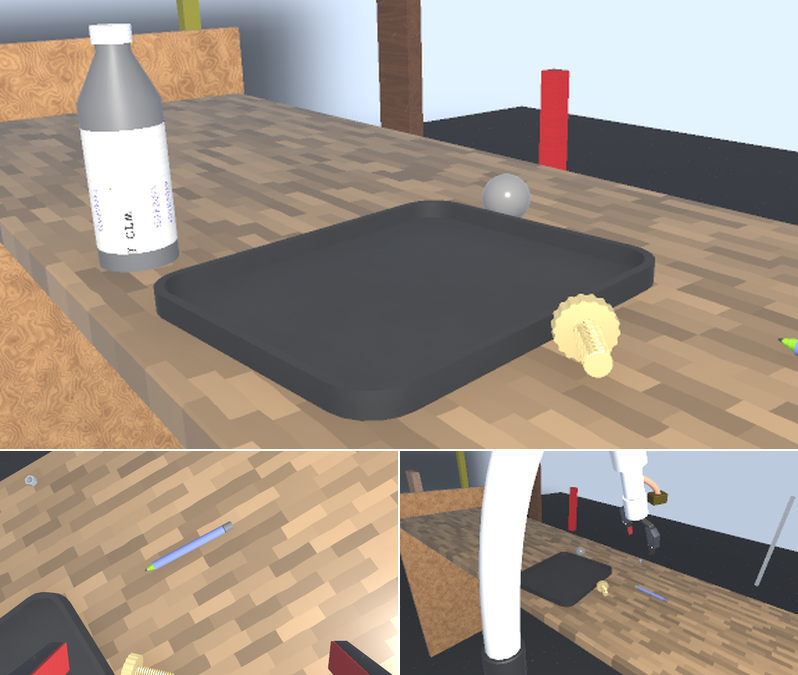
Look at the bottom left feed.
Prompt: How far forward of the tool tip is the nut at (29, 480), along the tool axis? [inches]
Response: 11.1 in

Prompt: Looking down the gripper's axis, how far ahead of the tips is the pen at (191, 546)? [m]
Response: 0.215 m

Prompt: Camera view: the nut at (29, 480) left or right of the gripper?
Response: left

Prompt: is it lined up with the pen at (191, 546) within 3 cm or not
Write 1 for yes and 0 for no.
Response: 1

